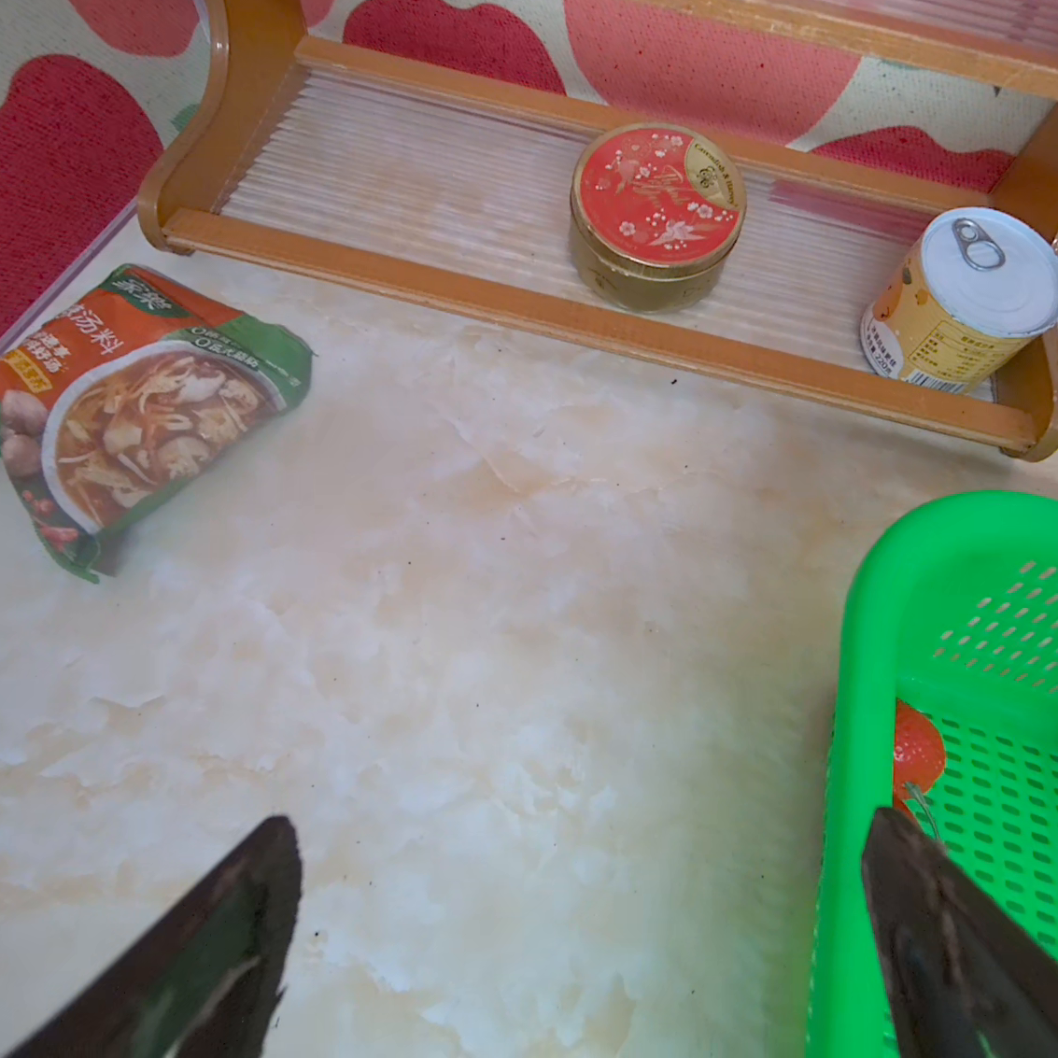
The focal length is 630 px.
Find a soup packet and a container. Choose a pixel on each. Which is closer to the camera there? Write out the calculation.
Soup packet: pixel (150, 374), depth ≈ 29.5 cm
Container: pixel (655, 184), depth ≈ 35.0 cm
Comparison: 29.5 < 35.0
Closer: soup packet
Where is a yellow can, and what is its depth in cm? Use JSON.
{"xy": [979, 293], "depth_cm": 31.0}
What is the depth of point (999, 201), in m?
0.399
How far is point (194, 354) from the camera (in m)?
0.304
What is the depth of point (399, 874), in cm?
23.4
